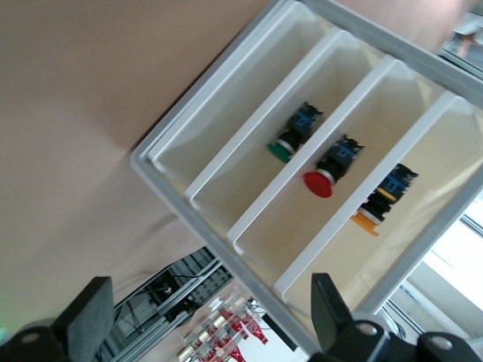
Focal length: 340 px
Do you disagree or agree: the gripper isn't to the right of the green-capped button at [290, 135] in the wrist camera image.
Agree
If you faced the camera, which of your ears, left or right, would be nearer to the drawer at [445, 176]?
Left
